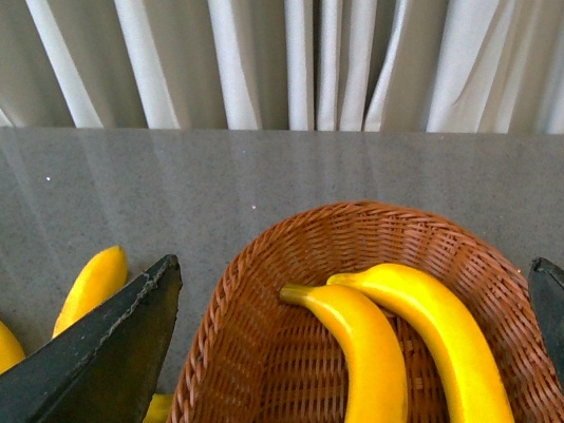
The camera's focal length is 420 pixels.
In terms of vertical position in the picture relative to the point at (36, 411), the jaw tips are further up.
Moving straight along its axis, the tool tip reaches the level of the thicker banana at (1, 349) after 12.4 cm.
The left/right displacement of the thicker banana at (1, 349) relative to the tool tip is 24.2 cm left.
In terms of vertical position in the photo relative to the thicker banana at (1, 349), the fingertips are further up.
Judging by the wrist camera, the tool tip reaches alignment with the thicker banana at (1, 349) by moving down.
